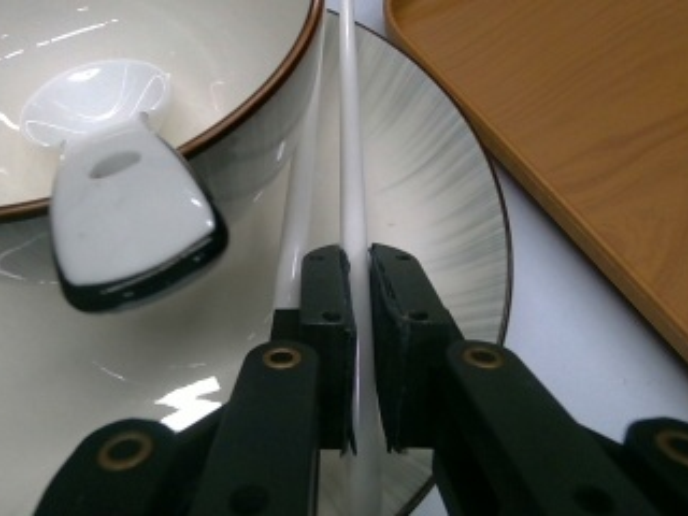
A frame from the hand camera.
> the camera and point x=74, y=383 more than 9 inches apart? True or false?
False
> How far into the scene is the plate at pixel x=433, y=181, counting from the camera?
14 centimetres.
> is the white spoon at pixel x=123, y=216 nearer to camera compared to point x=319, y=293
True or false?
True
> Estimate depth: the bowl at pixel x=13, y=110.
I'd say 12 centimetres.
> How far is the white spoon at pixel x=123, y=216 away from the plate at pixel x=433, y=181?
Straight line: 11 centimetres.
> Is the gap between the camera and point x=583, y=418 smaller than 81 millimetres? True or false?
False
